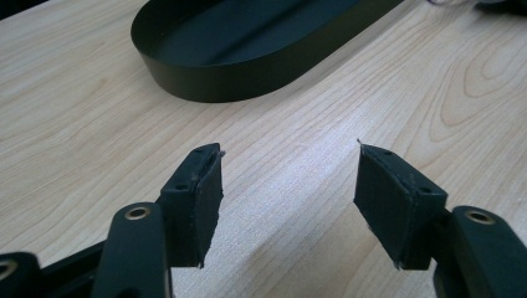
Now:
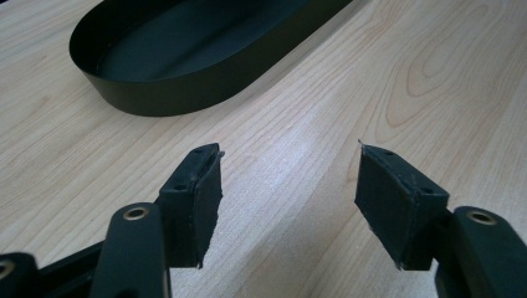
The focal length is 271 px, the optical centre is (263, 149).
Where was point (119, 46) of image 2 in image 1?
[172, 35]
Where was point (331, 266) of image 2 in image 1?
[382, 258]
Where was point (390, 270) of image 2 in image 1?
hidden
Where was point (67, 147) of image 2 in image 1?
[123, 125]
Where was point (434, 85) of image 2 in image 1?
[494, 86]
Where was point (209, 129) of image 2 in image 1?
[258, 117]
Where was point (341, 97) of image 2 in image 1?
[393, 94]
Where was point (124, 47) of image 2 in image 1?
[177, 37]
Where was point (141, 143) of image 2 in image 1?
[192, 126]
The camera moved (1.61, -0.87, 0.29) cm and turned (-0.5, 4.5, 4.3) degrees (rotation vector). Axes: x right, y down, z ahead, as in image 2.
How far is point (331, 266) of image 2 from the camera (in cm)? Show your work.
Same point in image 1: (382, 258)
Lens distortion: small
Without the rotation = (382, 258) rotated by (0.5, -4.5, -4.3) degrees = (364, 244)
Disparity in x = 364 − 331 = 33 px
Pixels from centre = 364 − 263 = 101 px
Depth = (focal length × move right − pixels from centre × move ahead) ÷ disparity = (271 × 1.61 − 101 × 0.29) ÷ 33 = (436.31 − 29.29) ÷ 33 = 407.02 ÷ 33 = 12.3 cm
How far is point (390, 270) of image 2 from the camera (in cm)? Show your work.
Same point in image 1: hidden, so can't triangulate
Depth ≈ 11.5 cm
